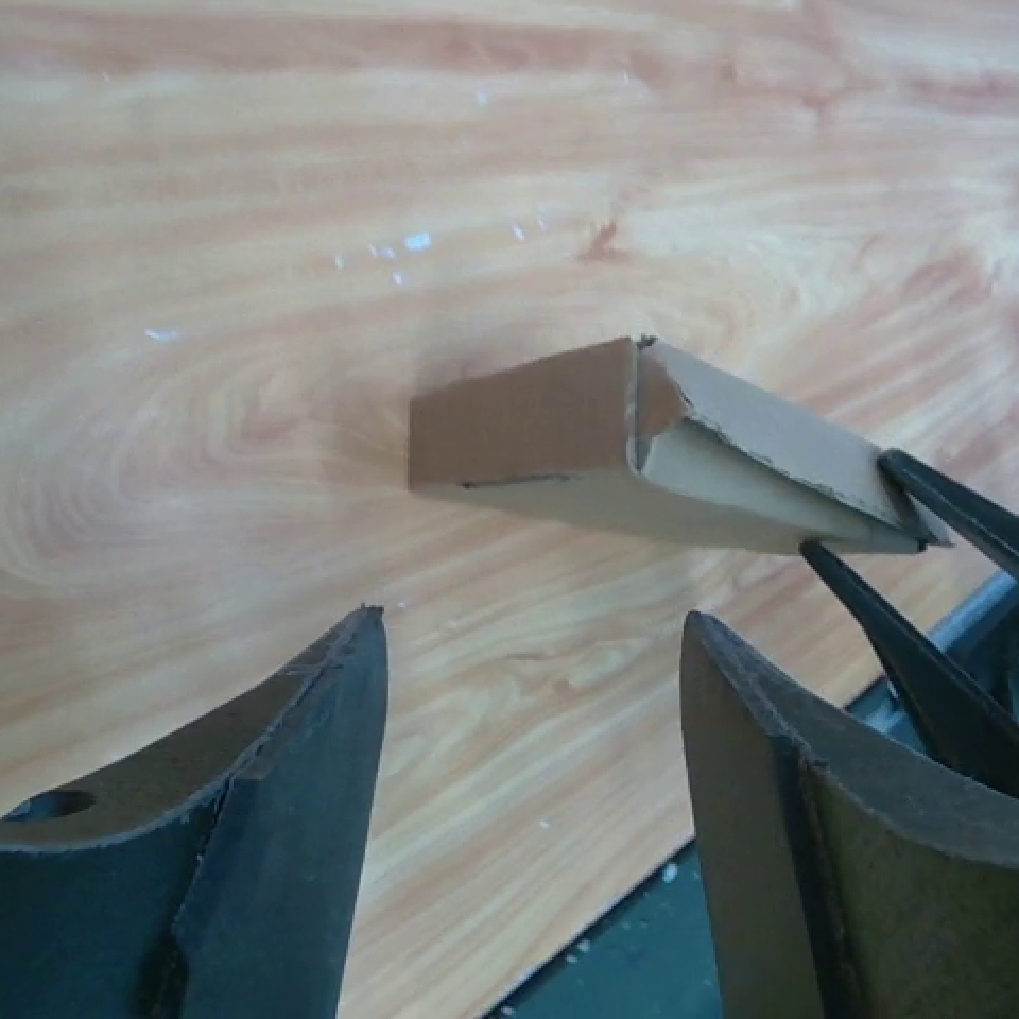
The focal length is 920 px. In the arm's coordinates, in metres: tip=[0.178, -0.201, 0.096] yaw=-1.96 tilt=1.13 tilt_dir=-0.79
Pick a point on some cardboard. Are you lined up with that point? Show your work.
Cardboard: pixel (614, 436)
Where the gripper would land if it went straight down: (278, 615)
Error right in the picture: about 0.039 m
Error up in the picture: about 0.039 m
Picture right, in the arm's axes = (cos(yaw), sin(yaw)) = (cos(-1.96), sin(-1.96)) = (-0.379, -0.925)
Picture up, in the arm's axes = (-sin(yaw), cos(yaw)) = (0.925, -0.379)
Move = error right * picture right + error up * picture up = 0.039 * (-0.379, -0.925) + 0.039 * (0.925, -0.379) = (0.021, -0.051) m
Target = tip + move = (0.178, -0.201) + (0.021, -0.051) = (0.199, -0.252) m
Length of the move = sqrt(0.021^2 + (-0.051)^2) = 0.055 m
Lined up (within 0.02 m)? 0.055 >= 0.02, so no
